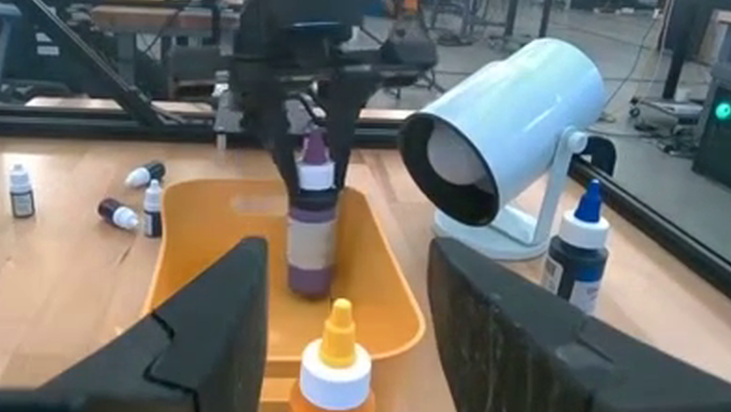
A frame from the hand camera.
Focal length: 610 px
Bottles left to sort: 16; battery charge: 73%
Query: If I'm looking through this camera, how far away is the purple bottle at x=314, y=217? No need to be exact. Write numbers in words.
Result: forty-one centimetres
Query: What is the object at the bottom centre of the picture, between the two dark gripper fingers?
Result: A bottle with an orange tip
Query: Is the spot at x=60, y=159 nearer the camera than the spot at x=276, y=34, or is it the reverse?
Result: the spot at x=276, y=34
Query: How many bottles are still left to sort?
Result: 16 bottles
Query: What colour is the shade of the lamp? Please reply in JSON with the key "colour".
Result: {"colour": "white"}
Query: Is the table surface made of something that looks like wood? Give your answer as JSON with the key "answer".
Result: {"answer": "yes"}
Query: Find the distance between the spot at x=662, y=138 and the spot at x=263, y=86. No need to be exact. Write numbers in words.
Result: four hundred twenty-five centimetres
Query: Please compute the straight-line distance between the purple bottle at x=314, y=217 and the spot at x=355, y=30. No need to be exact. Write numbers in words.
Result: thirteen centimetres
